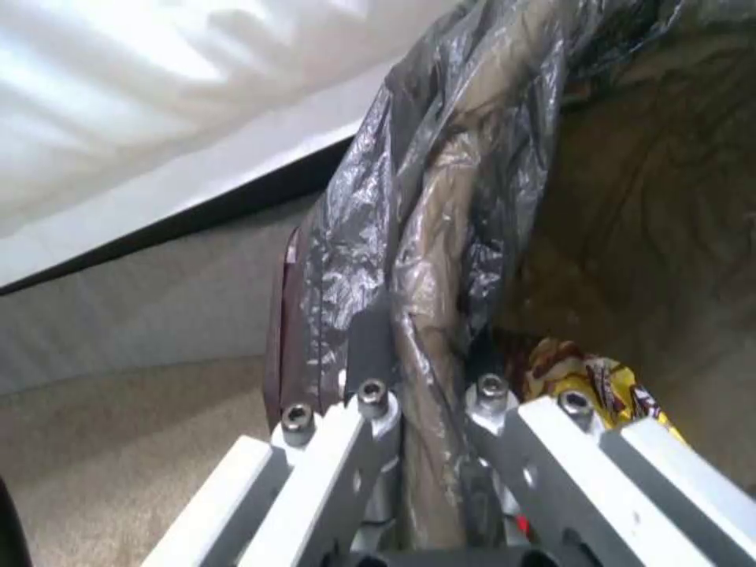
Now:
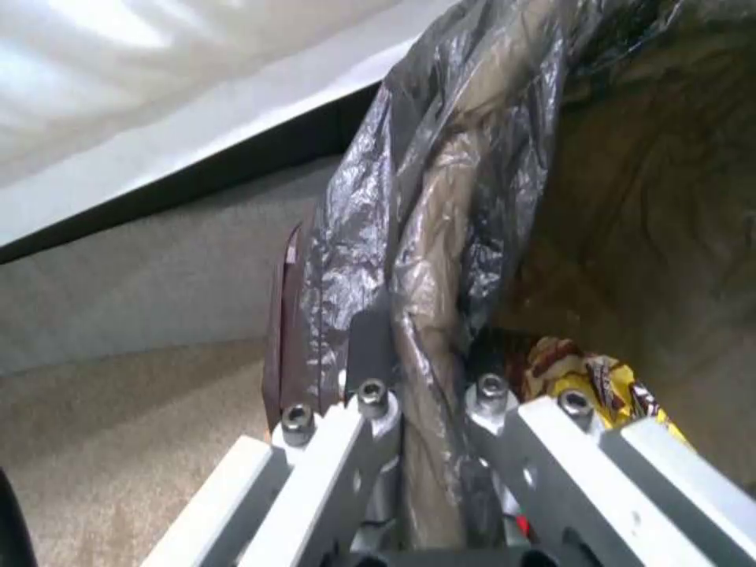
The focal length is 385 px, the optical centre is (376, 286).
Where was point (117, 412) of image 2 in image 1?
[152, 421]
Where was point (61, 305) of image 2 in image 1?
[104, 318]
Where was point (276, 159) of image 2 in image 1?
[310, 181]
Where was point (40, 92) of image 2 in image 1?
[111, 121]
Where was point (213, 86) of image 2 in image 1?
[259, 114]
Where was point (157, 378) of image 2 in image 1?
[189, 390]
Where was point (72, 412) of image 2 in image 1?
[111, 420]
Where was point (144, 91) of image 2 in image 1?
[198, 119]
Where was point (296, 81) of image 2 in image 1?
[334, 109]
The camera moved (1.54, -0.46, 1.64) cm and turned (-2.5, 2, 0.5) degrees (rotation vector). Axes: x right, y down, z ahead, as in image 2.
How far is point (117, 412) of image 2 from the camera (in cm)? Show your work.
Same point in image 1: (152, 421)
Lens distortion: small, but non-square pixels can throw off triangulation
Estimated depth ≈ 48.6 cm
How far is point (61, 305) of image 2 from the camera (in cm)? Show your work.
Same point in image 1: (104, 318)
Lens distortion: small
Corrected for the turn = (104, 318) rotated by (2.5, -2, -0.5) degrees = (84, 304)
Shift in x = 84 − 61 = 23 px
Pixels from centre = 84 − 376 = -292 px
Depth = (focal length × move right − pixels from centre × move ahead) ÷ shift = (385 × 1.54 − (-292) × 1.64) ÷ 23 = (592.9 − (-478.88)) ÷ 23 = 1071.78 ÷ 23 = 46.6 cm
